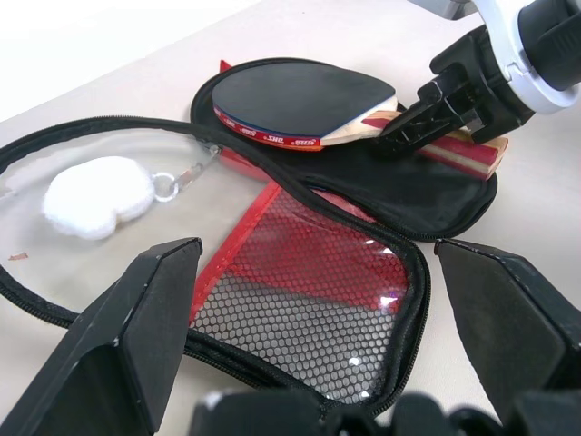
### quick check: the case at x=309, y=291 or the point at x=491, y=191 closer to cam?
The case at x=309, y=291.

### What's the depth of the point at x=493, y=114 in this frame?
215 millimeters.

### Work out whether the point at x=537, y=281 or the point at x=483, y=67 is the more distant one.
The point at x=483, y=67.

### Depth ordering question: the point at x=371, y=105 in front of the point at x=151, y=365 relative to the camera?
No.

